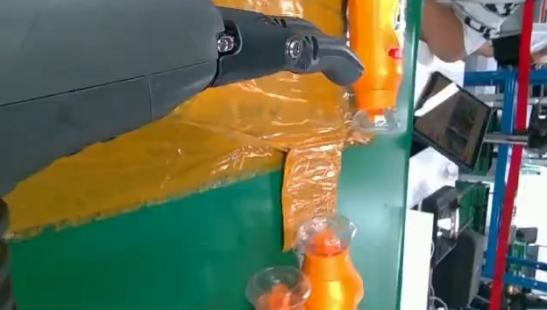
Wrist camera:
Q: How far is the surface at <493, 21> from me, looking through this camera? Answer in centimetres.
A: Close to 79.2 centimetres.
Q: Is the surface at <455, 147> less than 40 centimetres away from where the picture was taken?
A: no
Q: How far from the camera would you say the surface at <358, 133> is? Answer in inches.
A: Estimated at 21.1 inches.
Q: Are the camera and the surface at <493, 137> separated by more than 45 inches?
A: yes
